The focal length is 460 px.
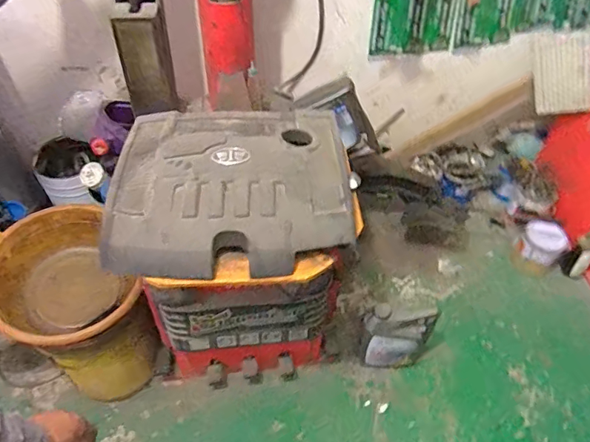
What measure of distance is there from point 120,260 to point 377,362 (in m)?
0.94

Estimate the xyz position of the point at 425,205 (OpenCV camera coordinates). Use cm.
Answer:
(50.4, -5.9, 177.8)

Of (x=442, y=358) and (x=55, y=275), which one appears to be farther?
(x=442, y=358)

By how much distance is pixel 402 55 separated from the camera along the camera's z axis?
1837mm

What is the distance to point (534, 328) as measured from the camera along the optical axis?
1.64m

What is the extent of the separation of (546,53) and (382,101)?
24.57 inches

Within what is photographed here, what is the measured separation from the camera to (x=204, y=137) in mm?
1090

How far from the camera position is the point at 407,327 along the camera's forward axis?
144.7 cm

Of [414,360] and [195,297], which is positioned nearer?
[195,297]

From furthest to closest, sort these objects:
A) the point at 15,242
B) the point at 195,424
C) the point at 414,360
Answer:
the point at 414,360 → the point at 195,424 → the point at 15,242

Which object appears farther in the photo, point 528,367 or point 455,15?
point 455,15

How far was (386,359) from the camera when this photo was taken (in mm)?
1478

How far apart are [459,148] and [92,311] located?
1631 millimetres

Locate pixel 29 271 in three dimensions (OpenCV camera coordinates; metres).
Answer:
(-0.747, 0.143, 1.289)

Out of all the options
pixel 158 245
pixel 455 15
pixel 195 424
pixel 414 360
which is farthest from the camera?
pixel 455 15

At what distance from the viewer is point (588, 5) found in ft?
5.62

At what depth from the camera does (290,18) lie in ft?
5.72

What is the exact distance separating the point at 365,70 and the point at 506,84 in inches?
21.77

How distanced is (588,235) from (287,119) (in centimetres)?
125.0

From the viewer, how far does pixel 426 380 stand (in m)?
1.52

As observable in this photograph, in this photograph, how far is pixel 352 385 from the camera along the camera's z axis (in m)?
1.49

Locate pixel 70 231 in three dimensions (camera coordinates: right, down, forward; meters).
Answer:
(-0.651, 0.029, 1.326)

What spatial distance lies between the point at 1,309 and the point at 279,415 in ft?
2.69
